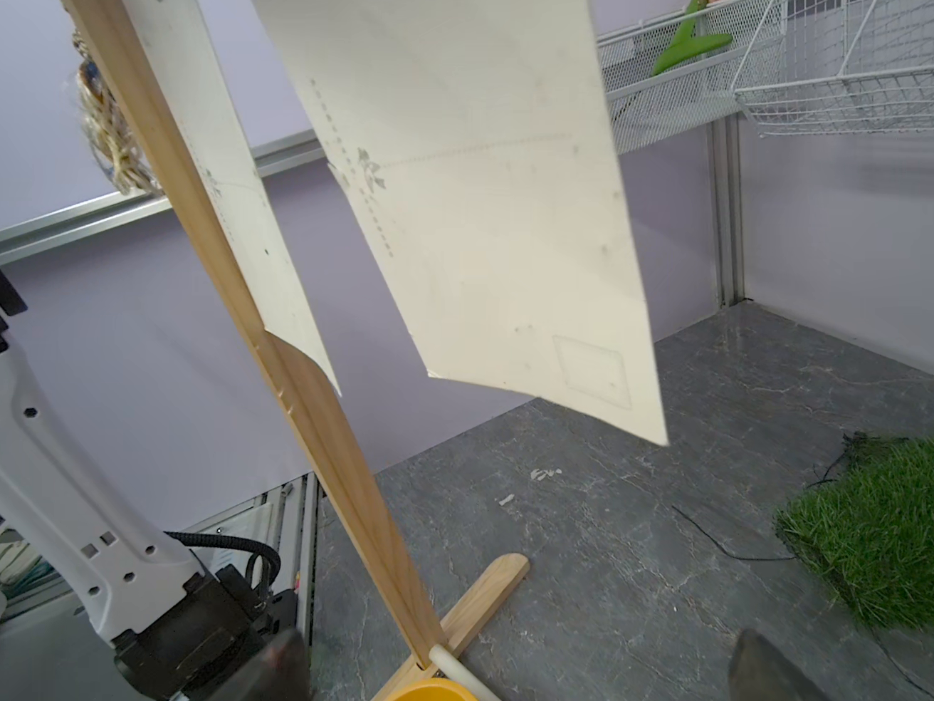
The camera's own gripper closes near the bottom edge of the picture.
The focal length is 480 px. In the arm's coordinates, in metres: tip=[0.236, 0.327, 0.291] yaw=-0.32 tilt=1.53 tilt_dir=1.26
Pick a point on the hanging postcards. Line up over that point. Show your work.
Hanging postcards: at (477, 194)
Going straight down, the gripper lands: below the picture
Gap right in the picture ≈ 0.009 m
Gap up in the picture ≈ 0.067 m
Picture right, in the arm's axes = (cos(yaw), sin(yaw)) = (cos(-0.32), sin(-0.32)) = (0.949, -0.315)
Picture up, in the arm's axes = (-sin(yaw), cos(yaw)) = (0.315, 0.949)
Move = gap right · picture right + gap up · picture up = 0.009 · (0.949, -0.315) + 0.067 · (0.315, 0.949) = (0.030, 0.061) m
Goal = tip + move = (0.236, 0.327) + (0.030, 0.061) = (0.266, 0.388) m
Length of the move = √(0.030² + 0.061²) = 0.068 m
Lined up to begin with (within 0.02 m)? 0.068 ≥ 0.02, so no
